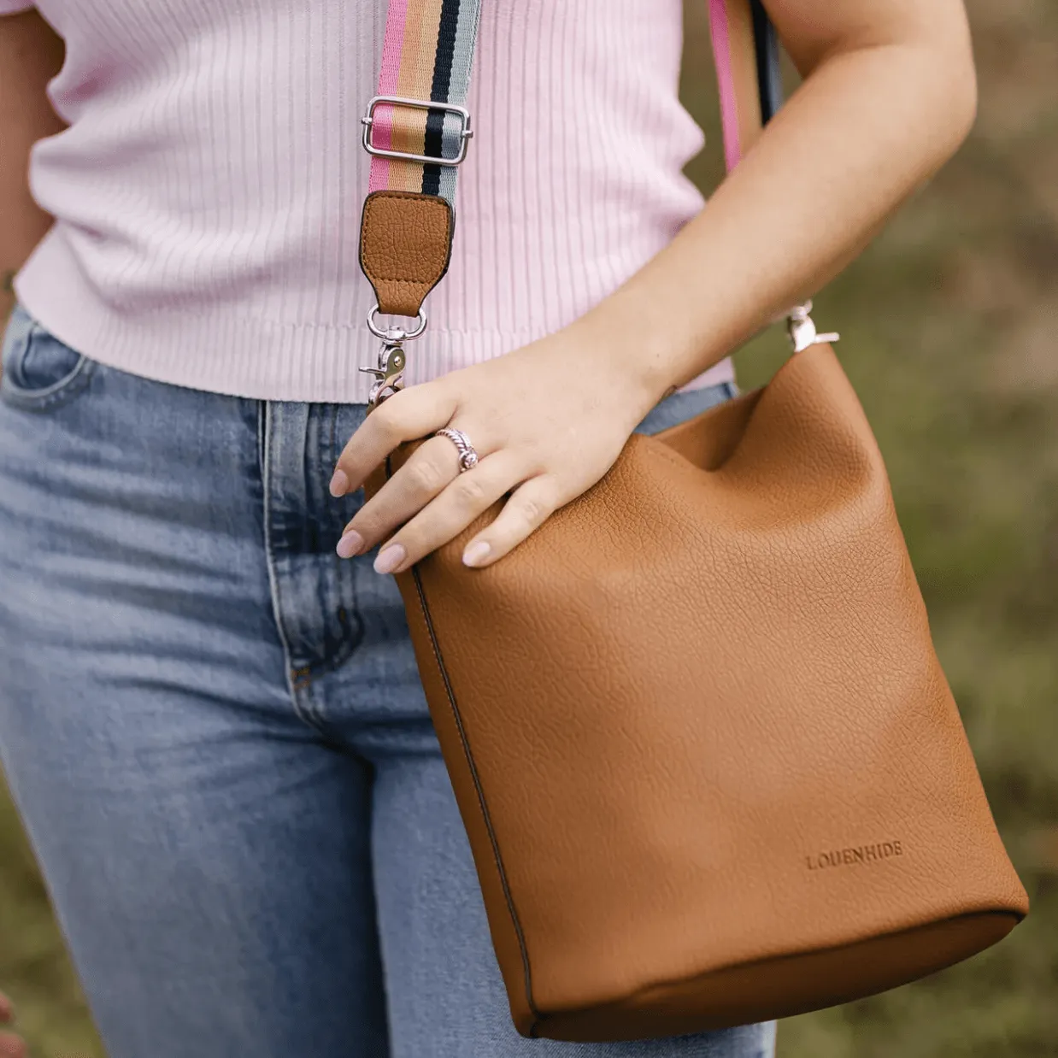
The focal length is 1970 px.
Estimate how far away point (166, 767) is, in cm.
101.6
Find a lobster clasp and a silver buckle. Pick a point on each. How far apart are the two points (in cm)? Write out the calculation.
Lobster clasp: at (387, 373), depth ≈ 89.4 cm
Silver buckle: at (416, 106), depth ≈ 87.6 cm
Offset across the image ≈ 11.8 cm
Depth offset = 89.4 - 87.6 = 1.8 cm
Distance = sqrt(offset across the image^2 + depth offset^2) = sqrt(11.8^2 + 1.8^2) = 11.9 cm
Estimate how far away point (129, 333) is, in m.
1.005
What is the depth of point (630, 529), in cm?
88.7
